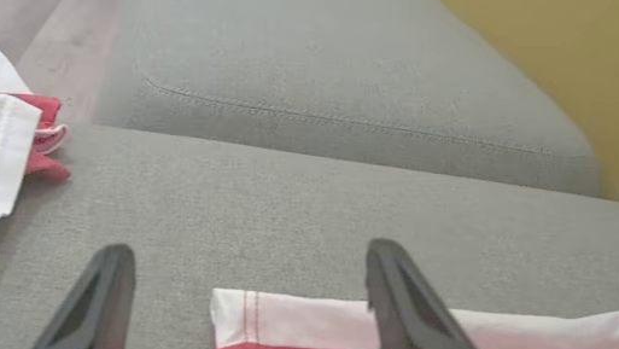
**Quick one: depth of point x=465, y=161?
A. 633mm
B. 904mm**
A

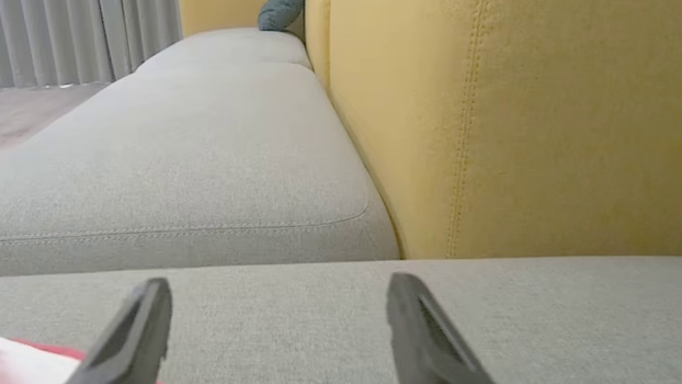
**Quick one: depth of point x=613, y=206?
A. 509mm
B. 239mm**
A

